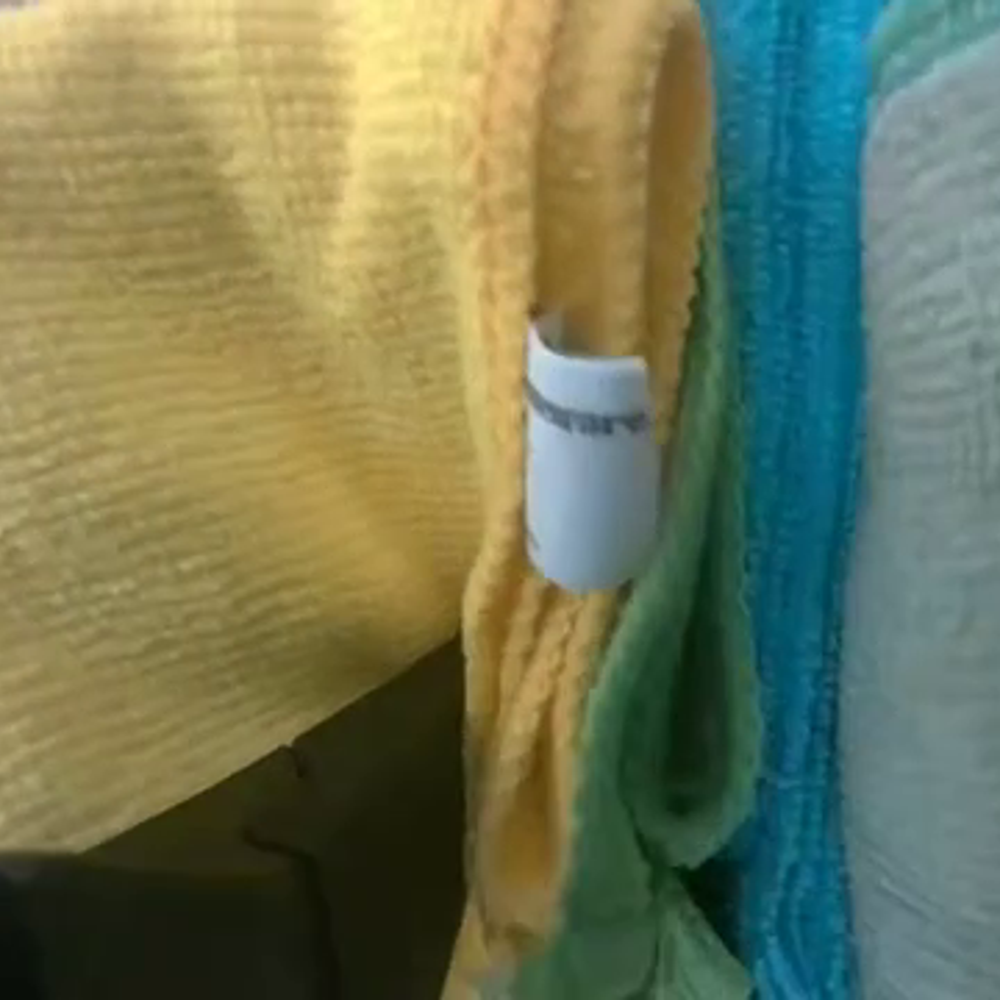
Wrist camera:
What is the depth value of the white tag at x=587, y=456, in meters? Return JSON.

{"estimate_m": 0.072}

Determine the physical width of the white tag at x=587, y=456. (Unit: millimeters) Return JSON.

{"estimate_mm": 11}

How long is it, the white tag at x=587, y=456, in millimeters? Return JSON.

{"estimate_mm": 19}

